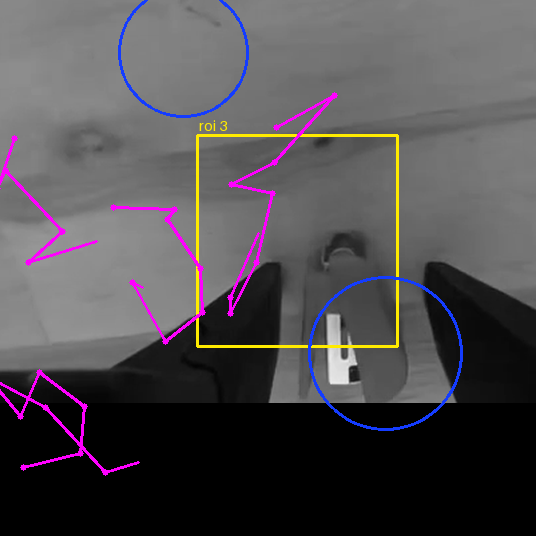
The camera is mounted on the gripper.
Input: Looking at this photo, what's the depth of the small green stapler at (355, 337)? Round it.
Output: 0.10 metres
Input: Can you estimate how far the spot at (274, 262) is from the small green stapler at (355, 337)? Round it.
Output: 0.03 metres
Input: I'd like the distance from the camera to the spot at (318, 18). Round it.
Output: 0.09 metres
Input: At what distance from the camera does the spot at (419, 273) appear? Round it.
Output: 0.11 metres
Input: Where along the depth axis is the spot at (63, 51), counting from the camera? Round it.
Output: 0.11 metres
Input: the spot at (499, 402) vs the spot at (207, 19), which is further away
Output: The spot at (207, 19)
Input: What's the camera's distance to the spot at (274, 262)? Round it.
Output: 0.11 metres
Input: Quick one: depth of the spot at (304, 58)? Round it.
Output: 0.10 metres
